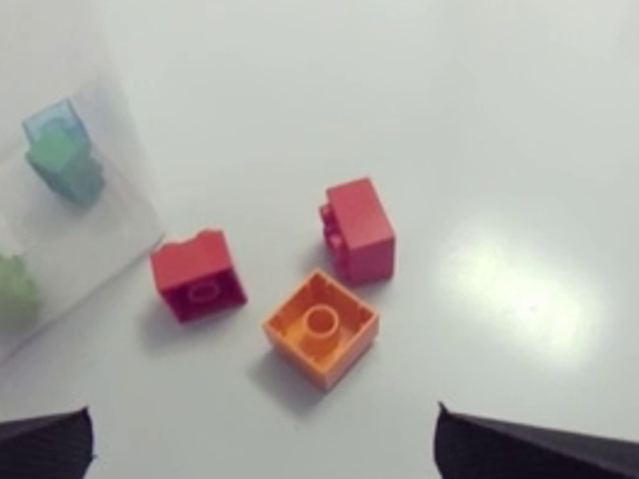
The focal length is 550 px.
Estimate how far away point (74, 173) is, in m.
0.194
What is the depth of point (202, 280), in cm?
22.0
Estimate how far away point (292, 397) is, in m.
0.215
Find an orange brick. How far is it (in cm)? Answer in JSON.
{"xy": [319, 327], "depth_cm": 21.2}
